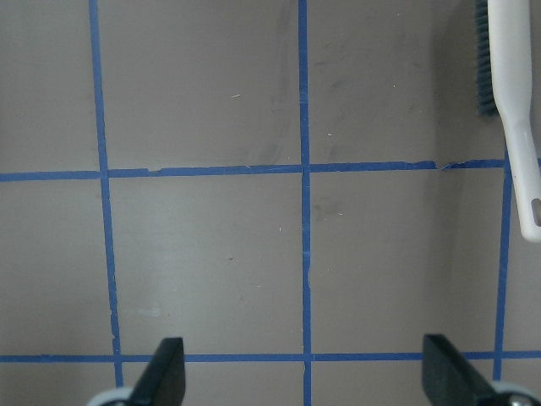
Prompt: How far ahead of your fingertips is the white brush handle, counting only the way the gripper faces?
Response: 25.2 centimetres

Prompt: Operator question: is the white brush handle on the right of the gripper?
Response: yes

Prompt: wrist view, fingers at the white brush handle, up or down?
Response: up

